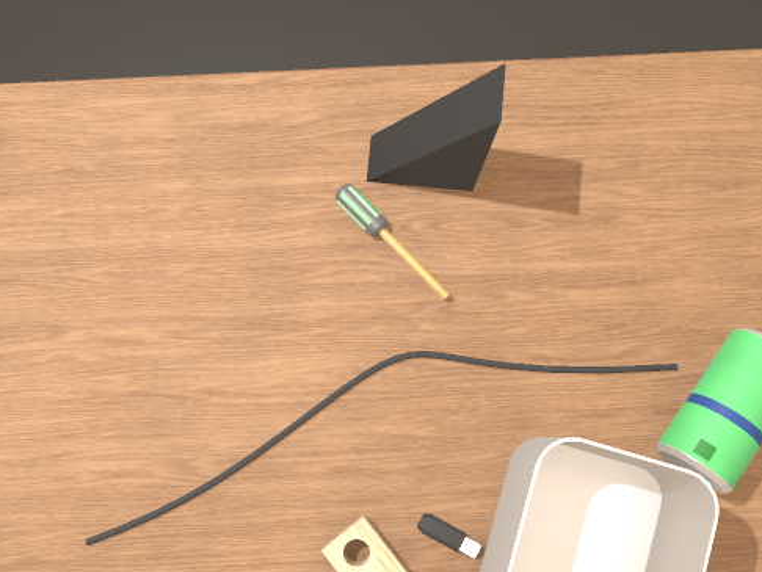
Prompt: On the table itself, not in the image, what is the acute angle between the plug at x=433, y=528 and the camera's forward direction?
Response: 65 deg

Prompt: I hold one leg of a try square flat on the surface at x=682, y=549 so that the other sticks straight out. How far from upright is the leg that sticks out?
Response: 90 deg

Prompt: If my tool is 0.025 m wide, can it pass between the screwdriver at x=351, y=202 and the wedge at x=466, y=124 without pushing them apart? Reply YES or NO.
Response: NO

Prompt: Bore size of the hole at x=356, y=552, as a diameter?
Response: 0.022 m

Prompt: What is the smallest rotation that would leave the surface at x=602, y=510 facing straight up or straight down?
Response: 0 deg

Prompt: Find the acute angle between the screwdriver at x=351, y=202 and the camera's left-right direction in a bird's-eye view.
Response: 46 deg

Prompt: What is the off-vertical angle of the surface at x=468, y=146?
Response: 0 deg

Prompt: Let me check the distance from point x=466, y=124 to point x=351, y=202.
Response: 0.150 m

